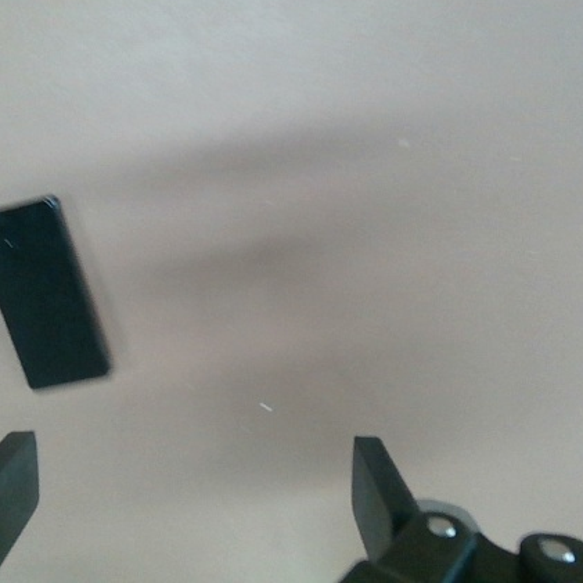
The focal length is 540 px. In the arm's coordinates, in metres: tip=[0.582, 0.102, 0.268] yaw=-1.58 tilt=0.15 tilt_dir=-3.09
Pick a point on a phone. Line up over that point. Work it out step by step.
Phone: at (21, 240)
Going straight down, the gripper lands at: (215, 238)
Gap right in the picture ≈ -0.152 m
Gap up in the picture ≈ 0.004 m
Picture right, in the arm's axes = (cos(yaw), sin(yaw)) = (cos(-1.58), sin(-1.58)) = (-0.009, -1.000)
Picture up, in the arm's axes = (-sin(yaw), cos(yaw)) = (1.000, -0.009)
Move = gap right * picture right + gap up * picture up = -0.152 * (-0.009, -1.000) + 0.004 * (1.000, -0.009) = (0.005, 0.152) m
Goal = tip + move = (0.582, 0.102) + (0.005, 0.152) = (0.587, 0.254) m
Distance to move = sqrt(0.005^2 + 0.152^2) = 0.152 m
Lined up already (within 0.02 m)? 0.152 >= 0.02, so no
